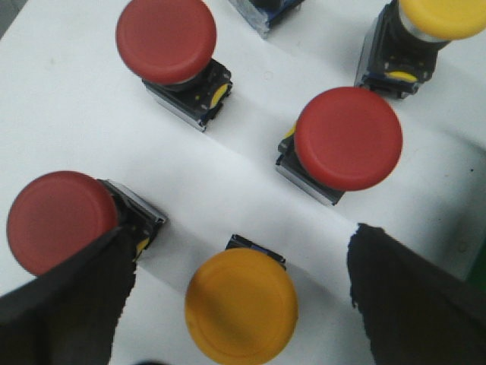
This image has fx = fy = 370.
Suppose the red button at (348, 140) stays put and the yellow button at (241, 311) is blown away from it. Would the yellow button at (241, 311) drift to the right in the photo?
No
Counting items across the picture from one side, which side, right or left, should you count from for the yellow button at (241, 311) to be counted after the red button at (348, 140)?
Right
